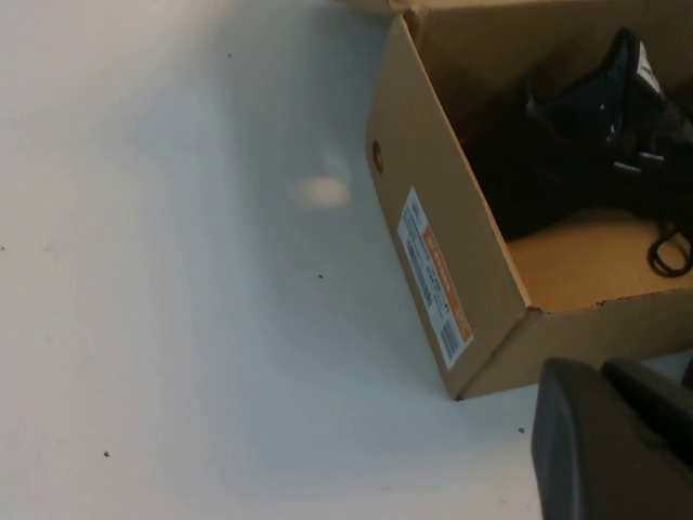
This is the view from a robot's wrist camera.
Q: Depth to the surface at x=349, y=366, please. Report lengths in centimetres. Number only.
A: 40.8
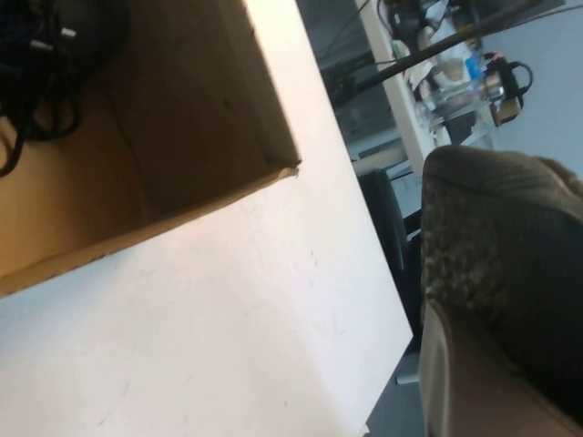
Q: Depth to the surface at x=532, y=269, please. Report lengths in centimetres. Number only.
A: 10.5
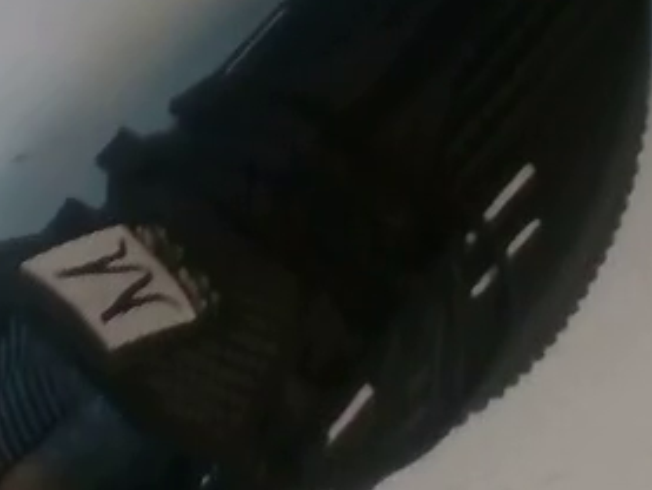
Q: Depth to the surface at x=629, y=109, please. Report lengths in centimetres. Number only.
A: 35.1
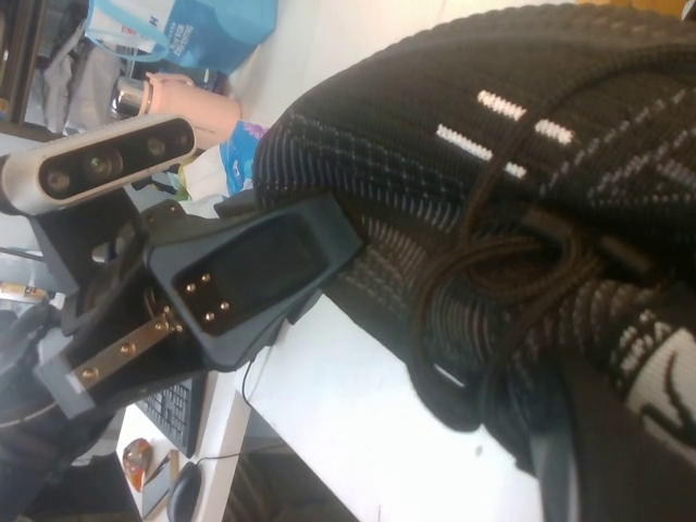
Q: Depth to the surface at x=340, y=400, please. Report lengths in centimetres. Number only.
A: 75.2
